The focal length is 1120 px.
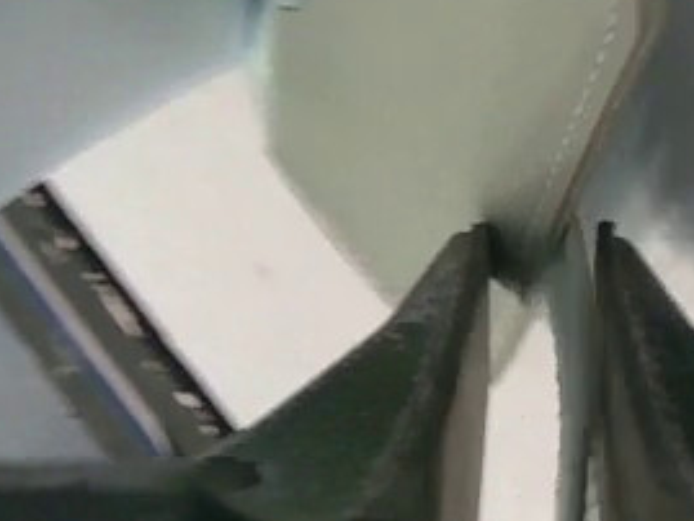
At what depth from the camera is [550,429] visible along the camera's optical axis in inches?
7.94

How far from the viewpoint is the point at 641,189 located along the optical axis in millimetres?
147

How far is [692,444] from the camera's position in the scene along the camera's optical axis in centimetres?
7.9

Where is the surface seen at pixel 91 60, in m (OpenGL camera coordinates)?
(-0.037, 0.030, -0.171)

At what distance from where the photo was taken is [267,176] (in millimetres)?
236

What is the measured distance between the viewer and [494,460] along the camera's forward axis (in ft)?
0.735

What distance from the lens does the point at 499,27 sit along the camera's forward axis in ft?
0.435

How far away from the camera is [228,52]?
0.625 feet

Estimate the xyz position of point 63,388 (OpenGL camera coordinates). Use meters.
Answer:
(-0.102, -0.046, -0.449)

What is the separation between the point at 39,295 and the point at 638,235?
0.989 feet

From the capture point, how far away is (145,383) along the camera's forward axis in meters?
0.377

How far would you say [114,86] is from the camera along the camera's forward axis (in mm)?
179

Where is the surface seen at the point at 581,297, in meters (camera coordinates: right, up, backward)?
(0.031, -0.005, -0.144)

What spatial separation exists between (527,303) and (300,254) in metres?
0.093
